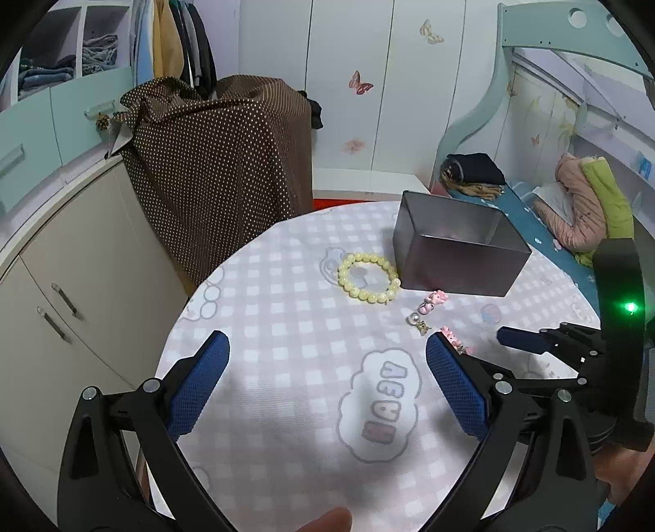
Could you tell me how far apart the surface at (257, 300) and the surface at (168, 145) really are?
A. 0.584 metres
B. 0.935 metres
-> A
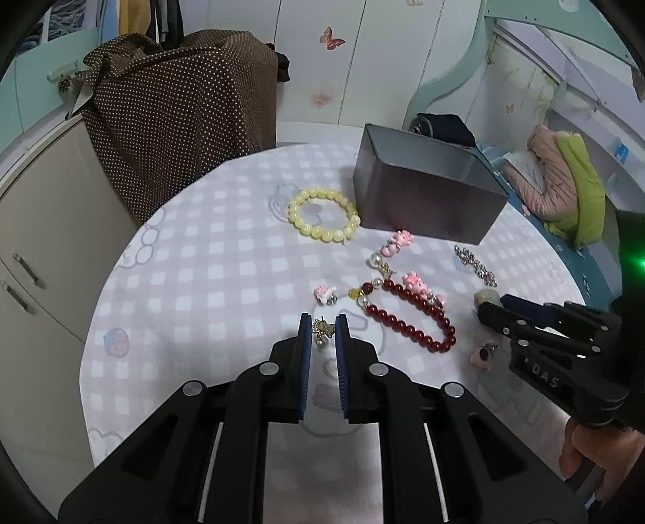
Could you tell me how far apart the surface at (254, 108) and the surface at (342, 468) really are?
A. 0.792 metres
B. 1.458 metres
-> A
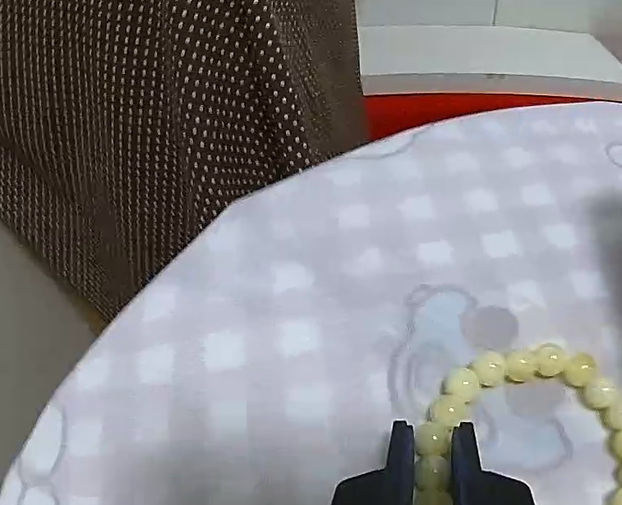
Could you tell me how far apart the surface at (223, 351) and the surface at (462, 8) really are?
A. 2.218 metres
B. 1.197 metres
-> B
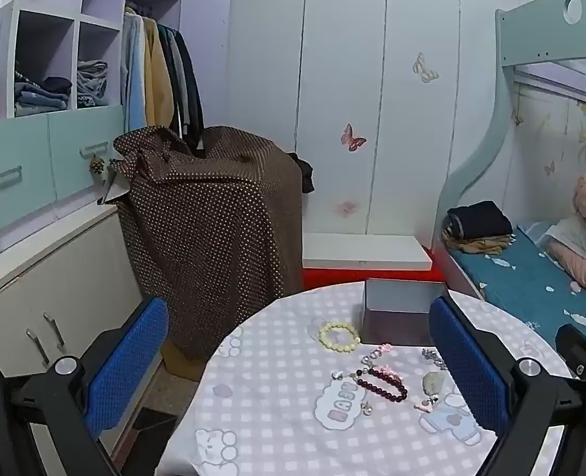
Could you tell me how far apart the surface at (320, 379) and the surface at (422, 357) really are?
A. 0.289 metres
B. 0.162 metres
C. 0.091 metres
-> B
